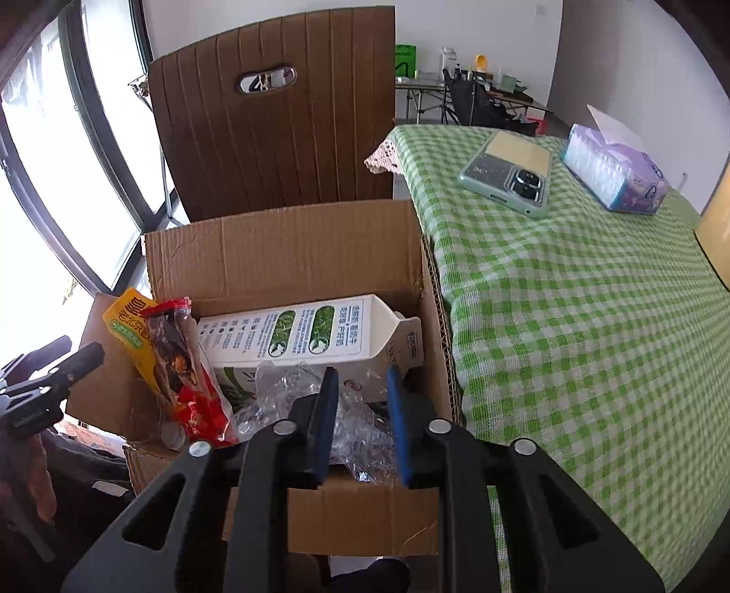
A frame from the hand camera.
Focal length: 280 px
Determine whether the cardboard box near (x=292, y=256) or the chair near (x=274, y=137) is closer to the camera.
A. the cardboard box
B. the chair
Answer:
A. the cardboard box
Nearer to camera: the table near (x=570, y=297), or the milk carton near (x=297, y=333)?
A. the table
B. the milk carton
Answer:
A. the table
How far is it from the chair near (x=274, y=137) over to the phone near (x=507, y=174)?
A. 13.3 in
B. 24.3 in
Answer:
A. 13.3 in
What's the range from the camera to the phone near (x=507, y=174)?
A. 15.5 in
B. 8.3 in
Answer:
B. 8.3 in
